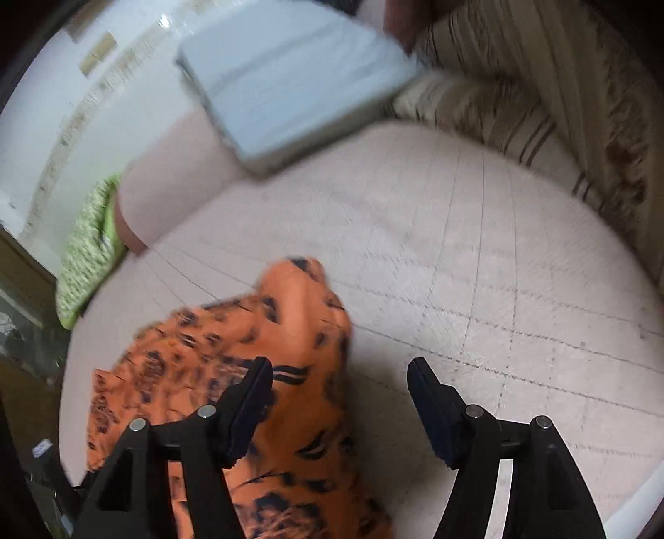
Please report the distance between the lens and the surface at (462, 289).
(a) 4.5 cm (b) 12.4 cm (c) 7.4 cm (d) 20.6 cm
d
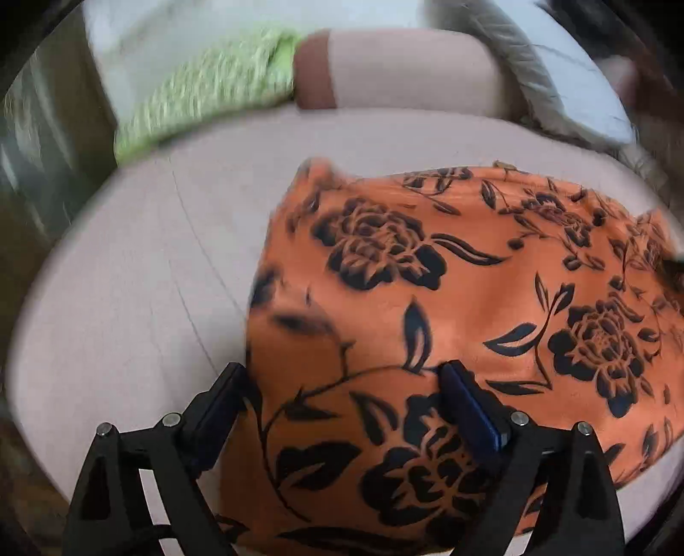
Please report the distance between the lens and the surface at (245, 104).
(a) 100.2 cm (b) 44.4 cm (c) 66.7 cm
b
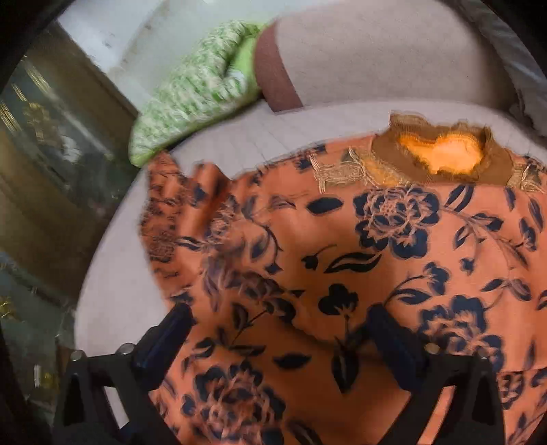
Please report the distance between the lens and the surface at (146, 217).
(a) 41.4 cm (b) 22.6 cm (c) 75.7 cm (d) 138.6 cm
b
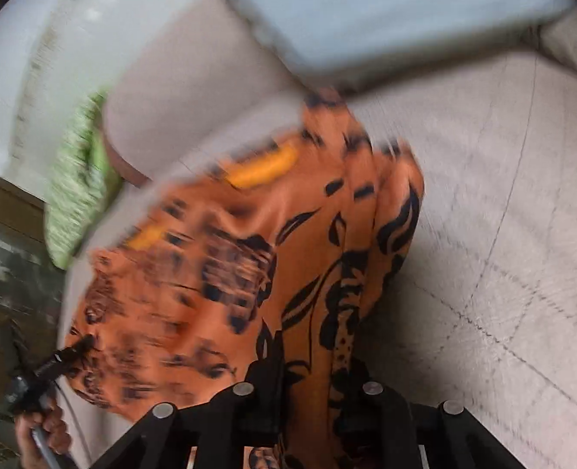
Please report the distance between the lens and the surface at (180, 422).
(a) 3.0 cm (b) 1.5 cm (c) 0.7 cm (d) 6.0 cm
d
